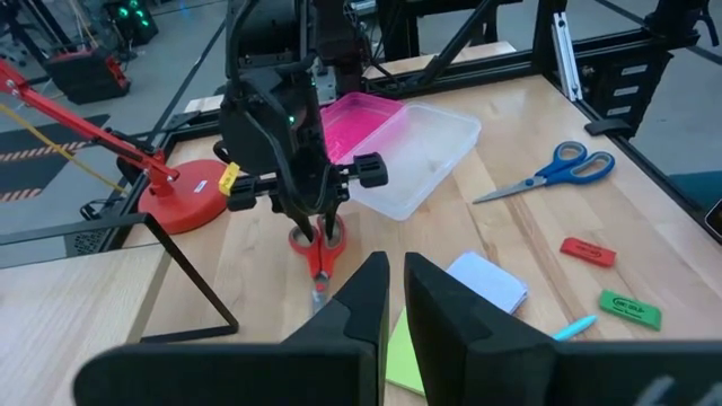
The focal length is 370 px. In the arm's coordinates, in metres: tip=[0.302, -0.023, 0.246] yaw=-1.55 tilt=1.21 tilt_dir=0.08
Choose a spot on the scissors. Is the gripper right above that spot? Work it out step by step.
Scissors: at (319, 258)
Spot straight below the gripper: below the image
Gap right in the image ≈ -0.101 m
Gap up in the image ≈ 0.215 m
Image right, in the arm's axes = (cos(yaw), sin(yaw)) = (cos(-1.55), sin(-1.55)) = (0.021, -1.000)
Image up, in the arm's axes = (-sin(yaw), cos(yaw)) = (1.000, 0.021)
Move = gap right * image right + gap up * image up = -0.101 * (0.021, -1.000) + 0.215 * (1.000, 0.021) = (0.213, 0.106) m
Target = tip + move = (0.302, -0.023) + (0.213, 0.106) = (0.515, 0.083) m
Distance to move = sqrt(0.213^2 + 0.106^2) = 0.238 m
Lined up (within 0.02 m)? 0.238 >= 0.02, so no
